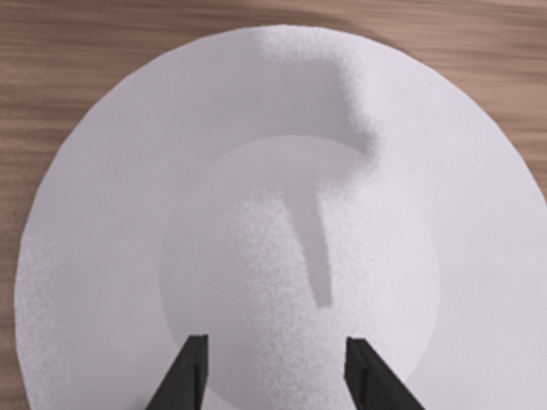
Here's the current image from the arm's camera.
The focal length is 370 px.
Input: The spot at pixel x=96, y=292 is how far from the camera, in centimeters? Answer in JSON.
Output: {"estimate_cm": 14.1}
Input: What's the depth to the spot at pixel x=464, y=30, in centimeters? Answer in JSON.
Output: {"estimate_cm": 22.1}
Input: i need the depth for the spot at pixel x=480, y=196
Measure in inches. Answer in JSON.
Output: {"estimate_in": 7.0}
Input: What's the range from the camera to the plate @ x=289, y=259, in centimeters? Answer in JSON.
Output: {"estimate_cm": 16.6}
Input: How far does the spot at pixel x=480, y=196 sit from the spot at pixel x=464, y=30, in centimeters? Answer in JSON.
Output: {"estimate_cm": 10.8}
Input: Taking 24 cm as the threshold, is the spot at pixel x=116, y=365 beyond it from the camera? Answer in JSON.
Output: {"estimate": false}
